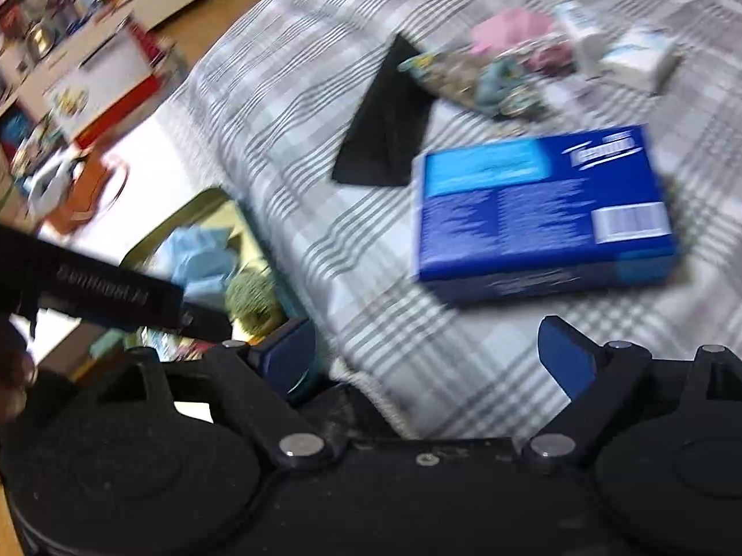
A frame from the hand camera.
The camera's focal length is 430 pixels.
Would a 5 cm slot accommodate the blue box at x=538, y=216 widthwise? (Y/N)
N

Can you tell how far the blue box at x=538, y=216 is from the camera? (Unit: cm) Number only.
23.9

